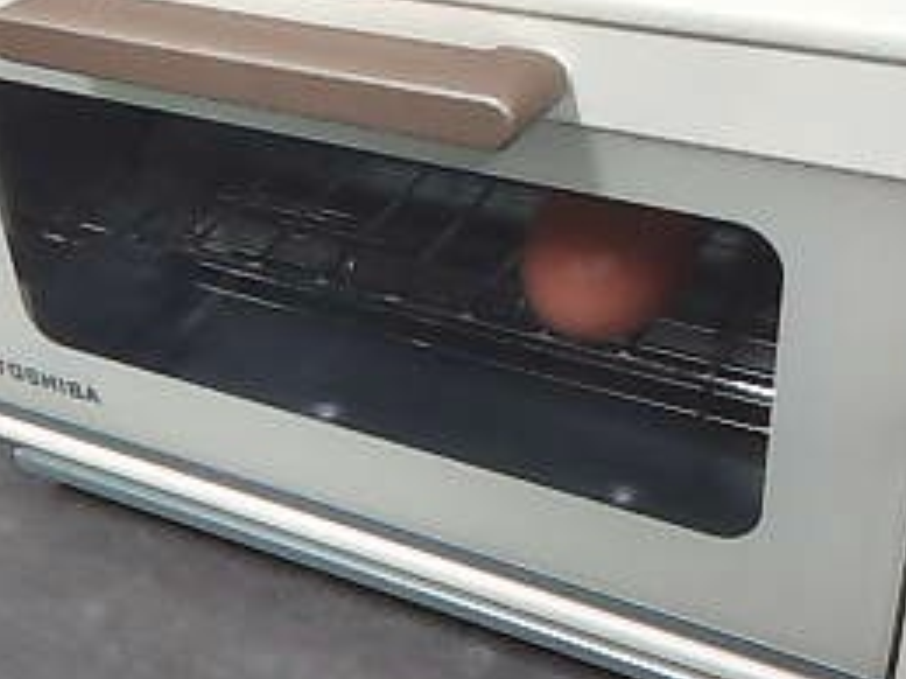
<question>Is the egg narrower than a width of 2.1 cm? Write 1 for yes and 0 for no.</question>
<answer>0</answer>
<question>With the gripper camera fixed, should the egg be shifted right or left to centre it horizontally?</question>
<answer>left</answer>
